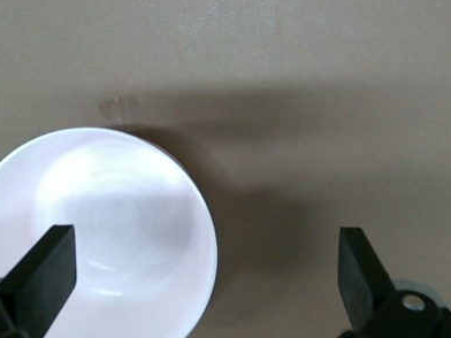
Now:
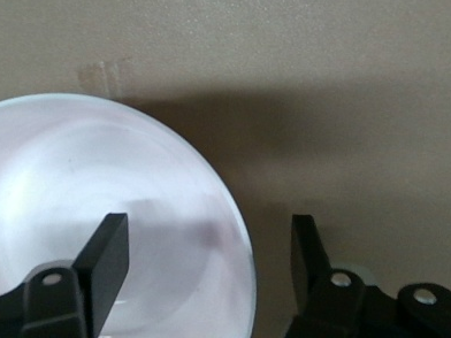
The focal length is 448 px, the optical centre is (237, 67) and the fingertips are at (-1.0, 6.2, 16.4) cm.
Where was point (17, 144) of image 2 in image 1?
[55, 157]
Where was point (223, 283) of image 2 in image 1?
[199, 254]
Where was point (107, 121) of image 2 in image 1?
[120, 140]
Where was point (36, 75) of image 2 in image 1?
[68, 107]
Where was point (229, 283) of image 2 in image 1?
[203, 254]
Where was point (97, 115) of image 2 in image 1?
[113, 137]
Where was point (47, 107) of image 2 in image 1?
[74, 135]
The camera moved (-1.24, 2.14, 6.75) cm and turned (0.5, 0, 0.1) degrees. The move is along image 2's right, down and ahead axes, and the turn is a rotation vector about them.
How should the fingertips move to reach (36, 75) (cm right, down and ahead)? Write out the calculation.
Same point in image 1: (68, 107)
Lens distortion: small
Corrected for the turn = (68, 107) rotated by (-0.5, 0, -0.1) degrees = (68, 111)
Disparity in y = 111 - 75 = 36 px
Pixels from centre = 111 - 67 = 44 px
Depth = (focal length * move down - pixels from centre * move ahead) / disparity = (448 * 2.14 - 44 * 6.75) / 36 = (958.72 - 297) / 36 = 661.72 / 36 = 18.4 cm
Right of the camera = (x - centre x) * depth / focal length = (36 - 237) * 18.4 / 448 = -8.3 cm
Down from the camera = (y - centre y) * depth / focal length = (75 - 67) * 18.4 / 448 = 0.3 cm
From the fingertips = (right, down, depth) - fingertips = (-8.3, 0.3, 18.4) - (-1.0, 6.2, 16.4) = (-7.3, -5.9, 2.0) cm
Would closing now pinch that exact spot? no
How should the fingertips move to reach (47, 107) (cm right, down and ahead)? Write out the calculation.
Same point in image 1: (74, 135)
Lens distortion: small
Corrected for the turn = (74, 135) rotated by (-0.5, 0, -0.1) degrees = (74, 139)
Disparity in y = 139 - 107 = 32 px
Pixels from centre = 139 - 67 = 72 px
Depth = (focal length * move down - pixels from centre * move ahead) / disparity = (448 * 2.14 - 72 * 6.75) / 32 = (958.72 - 486) / 32 = 472.72 / 32 = 14.8 cm
Right of the camera = (x - centre x) * depth / focal length = (47 - 237) * 14.8 / 448 = -6.3 cm
Down from the camera = (y - centre y) * depth / focal length = (107 - 67) * 14.8 / 448 = 1.3 cm
From the fingertips = (right, down, depth) - fingertips = (-6.3, 1.3, 14.8) - (-1.0, 6.2, 16.4) = (-5.3, -4.9, -1.6) cm
Would closing now pinch that exact spot? no
